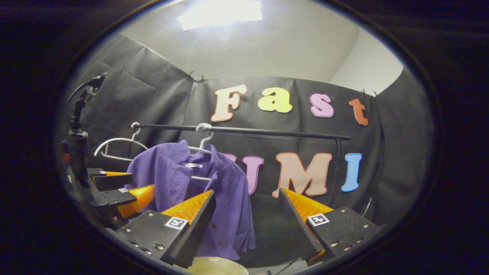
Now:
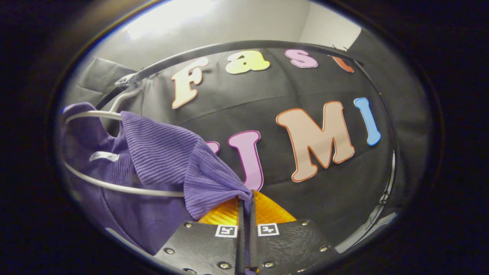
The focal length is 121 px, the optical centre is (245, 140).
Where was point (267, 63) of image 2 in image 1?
[290, 107]
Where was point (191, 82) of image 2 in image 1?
[229, 105]
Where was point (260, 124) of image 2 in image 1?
[266, 155]
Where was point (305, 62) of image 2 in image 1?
[323, 110]
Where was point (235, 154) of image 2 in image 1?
[244, 168]
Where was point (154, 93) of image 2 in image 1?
[198, 98]
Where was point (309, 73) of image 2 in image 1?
[320, 123]
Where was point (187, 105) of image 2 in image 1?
[222, 122]
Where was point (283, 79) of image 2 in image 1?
[296, 125]
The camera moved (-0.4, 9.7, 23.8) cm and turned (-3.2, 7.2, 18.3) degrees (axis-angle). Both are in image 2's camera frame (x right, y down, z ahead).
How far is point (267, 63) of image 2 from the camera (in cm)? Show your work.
In image 1: (290, 107)
Lens distortion: too large to triangulate
Depth by eye ~ 52.2 cm
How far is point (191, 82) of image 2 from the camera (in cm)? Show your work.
In image 1: (229, 105)
Lens distortion: too large to triangulate
Depth by eye ~ 54.2 cm
